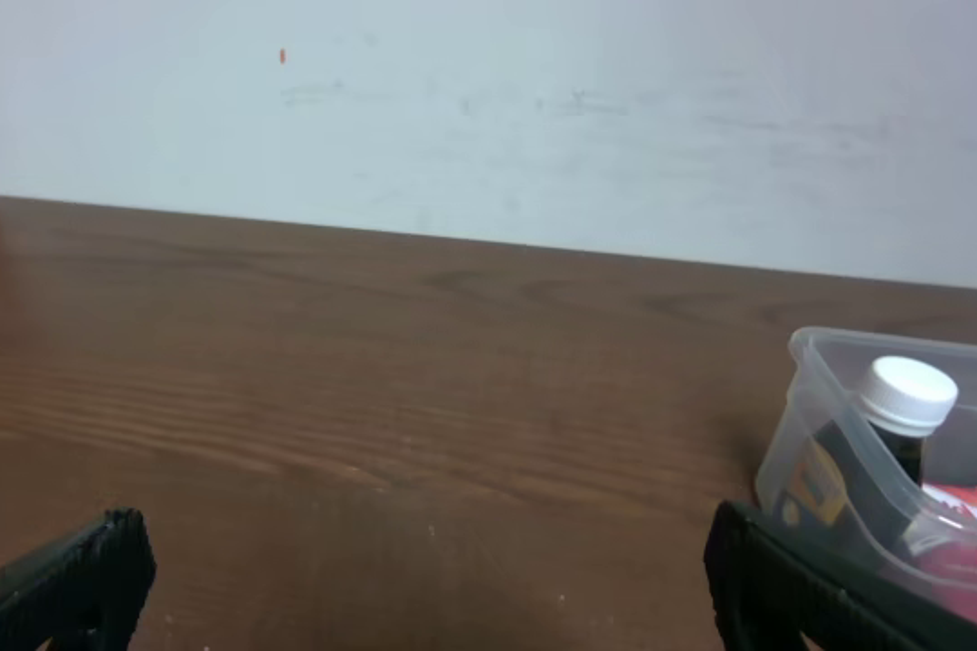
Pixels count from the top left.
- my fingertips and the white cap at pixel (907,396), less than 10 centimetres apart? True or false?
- false
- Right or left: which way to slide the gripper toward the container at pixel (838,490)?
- right
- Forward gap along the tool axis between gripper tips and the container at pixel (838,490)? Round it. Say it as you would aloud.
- thirteen centimetres
